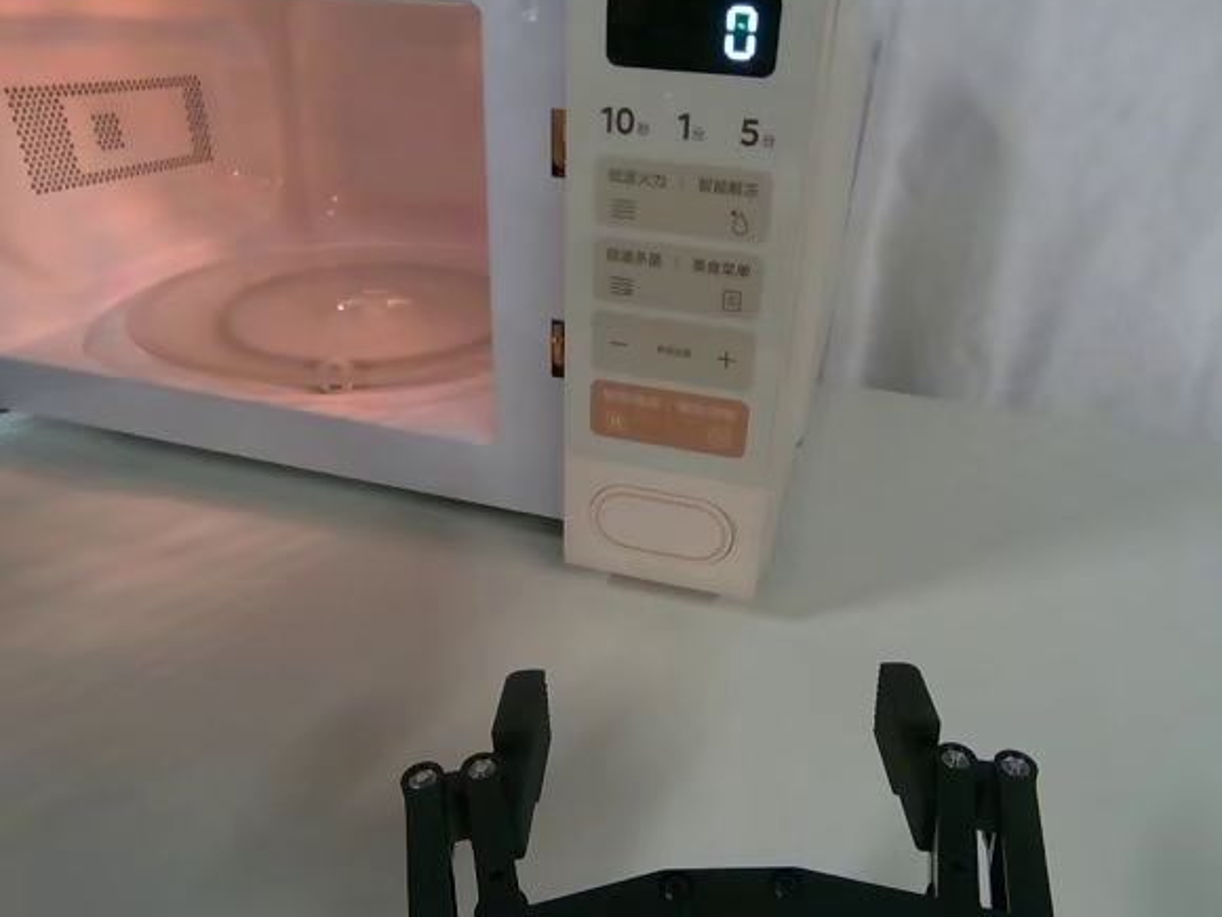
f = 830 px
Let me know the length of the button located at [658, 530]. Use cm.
5.8

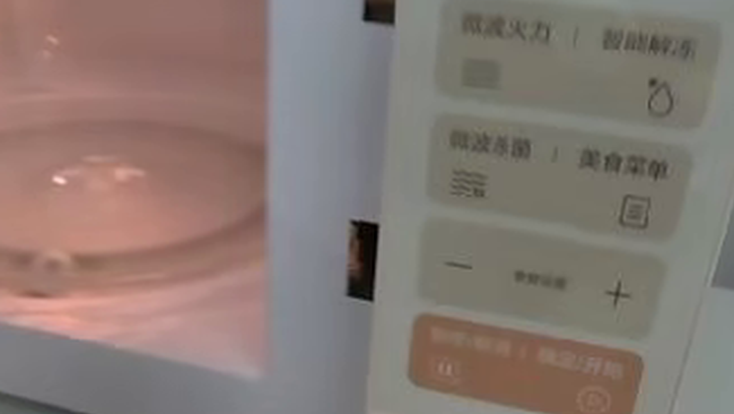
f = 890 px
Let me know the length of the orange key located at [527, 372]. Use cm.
5.8

